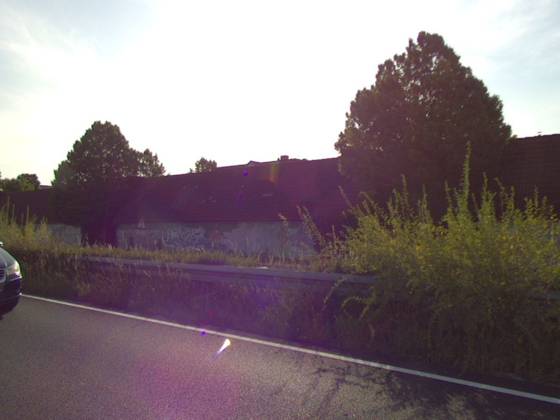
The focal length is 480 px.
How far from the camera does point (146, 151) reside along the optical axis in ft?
155

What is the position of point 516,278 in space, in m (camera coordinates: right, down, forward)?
(2.56, 0.73, 5.53)

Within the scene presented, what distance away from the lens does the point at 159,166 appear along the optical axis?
48.9m

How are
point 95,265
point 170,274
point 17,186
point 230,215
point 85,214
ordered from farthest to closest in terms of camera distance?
point 17,186 → point 85,214 → point 230,215 → point 95,265 → point 170,274

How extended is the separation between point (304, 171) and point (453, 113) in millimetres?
12555

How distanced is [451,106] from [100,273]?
58.9ft

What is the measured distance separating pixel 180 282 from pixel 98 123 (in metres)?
38.5

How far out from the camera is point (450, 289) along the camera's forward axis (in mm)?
5470

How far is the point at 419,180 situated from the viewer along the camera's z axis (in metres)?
24.0

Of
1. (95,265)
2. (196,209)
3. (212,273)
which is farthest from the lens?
(196,209)

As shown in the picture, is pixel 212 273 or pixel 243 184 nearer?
pixel 212 273

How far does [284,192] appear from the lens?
1273 inches

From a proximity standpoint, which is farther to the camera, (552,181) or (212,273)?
(552,181)

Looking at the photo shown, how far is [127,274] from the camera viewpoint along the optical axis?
9.79 meters

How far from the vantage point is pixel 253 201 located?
110ft

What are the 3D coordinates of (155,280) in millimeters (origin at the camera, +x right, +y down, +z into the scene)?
(-2481, 1366, 9279)

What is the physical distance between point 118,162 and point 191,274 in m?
36.3

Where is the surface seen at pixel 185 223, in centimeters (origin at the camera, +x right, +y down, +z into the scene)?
(-733, 102, 3619)

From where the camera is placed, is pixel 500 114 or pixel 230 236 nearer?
pixel 500 114

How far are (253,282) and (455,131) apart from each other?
53.2 feet

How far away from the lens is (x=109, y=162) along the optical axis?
41.4 m

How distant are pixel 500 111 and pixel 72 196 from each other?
3307cm

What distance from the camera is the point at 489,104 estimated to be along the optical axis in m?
24.1
